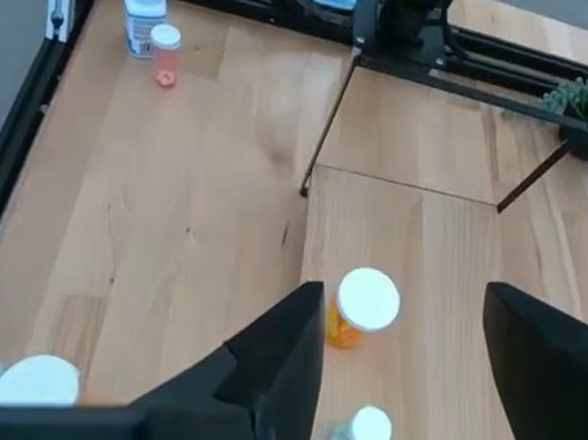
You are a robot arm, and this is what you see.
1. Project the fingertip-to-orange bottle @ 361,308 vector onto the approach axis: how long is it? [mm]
210 mm
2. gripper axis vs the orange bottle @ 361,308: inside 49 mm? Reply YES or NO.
NO
